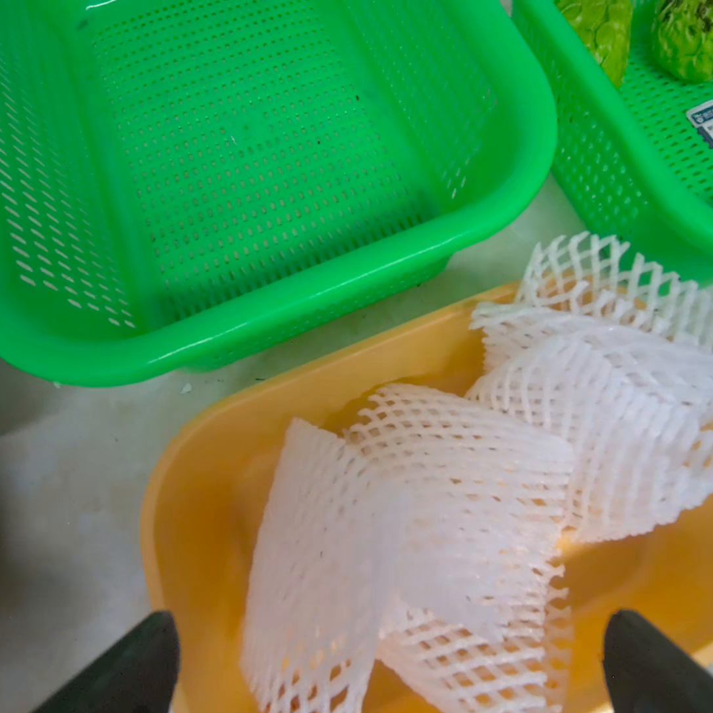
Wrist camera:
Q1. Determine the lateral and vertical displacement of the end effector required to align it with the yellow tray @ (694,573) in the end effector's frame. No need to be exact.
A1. In the tool frame, pointing the fingers straight at the yellow tray @ (694,573) calls for a shift of 5 inches to the right and 3 inches down.

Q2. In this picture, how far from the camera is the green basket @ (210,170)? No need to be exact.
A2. Approximately 12 inches.

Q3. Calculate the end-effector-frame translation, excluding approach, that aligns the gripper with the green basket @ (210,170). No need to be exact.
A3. Move the gripper 5 inches to the left and 3 inches up.

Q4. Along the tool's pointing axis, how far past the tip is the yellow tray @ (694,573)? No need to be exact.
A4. I'd say 3 inches.

